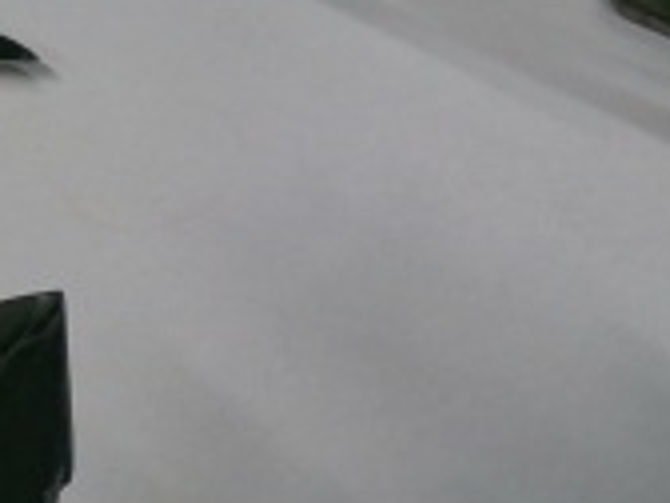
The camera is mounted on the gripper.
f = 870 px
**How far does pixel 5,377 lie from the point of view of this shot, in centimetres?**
7.7

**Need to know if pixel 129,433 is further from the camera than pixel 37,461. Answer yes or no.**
Yes.

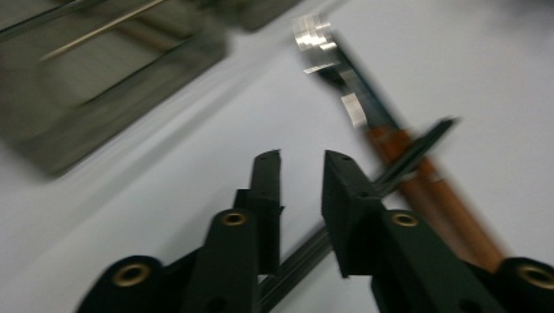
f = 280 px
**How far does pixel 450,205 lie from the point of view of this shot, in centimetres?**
15.3

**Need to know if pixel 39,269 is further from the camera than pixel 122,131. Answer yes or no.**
No.

